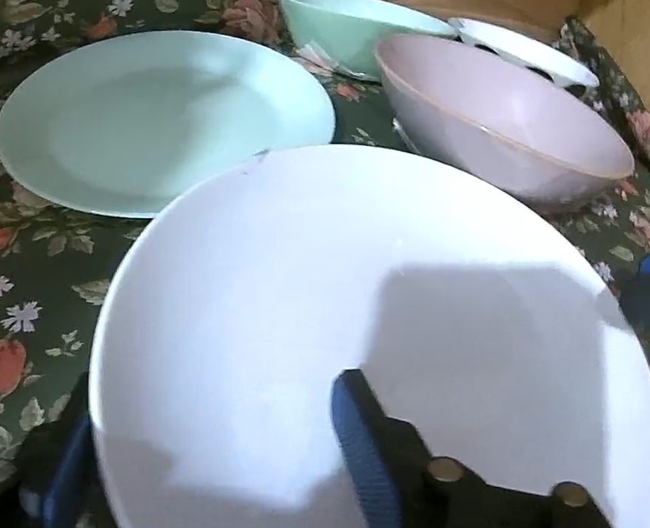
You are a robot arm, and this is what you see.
### I need to know which is nearer the camera, the spot at pixel (x=263, y=506) or the spot at pixel (x=456, y=266).
the spot at pixel (x=263, y=506)

### What's the length of the vector from the spot at pixel (x=263, y=506) to the spot at pixel (x=576, y=78)? A rough figure will do.
43 cm

### Looking at this photo, what's the depth of the spot at pixel (x=296, y=94)? A rough figure will do.
26 cm

### Based on this photo, what's the distance between the spot at pixel (x=296, y=94) and the spot at pixel (x=268, y=435)? A rough figure will do.
20 cm

### Assess if the spot at pixel (x=576, y=78) is at a larger distance from the camera than the spot at pixel (x=469, y=404).
yes

### Now determine: the spot at pixel (x=104, y=39) or the spot at pixel (x=268, y=435), which is farther from the camera?
the spot at pixel (x=104, y=39)

### I'm wondering how far the spot at pixel (x=456, y=266) is from the spot at pixel (x=104, y=39). A rough figure will do.
26 cm

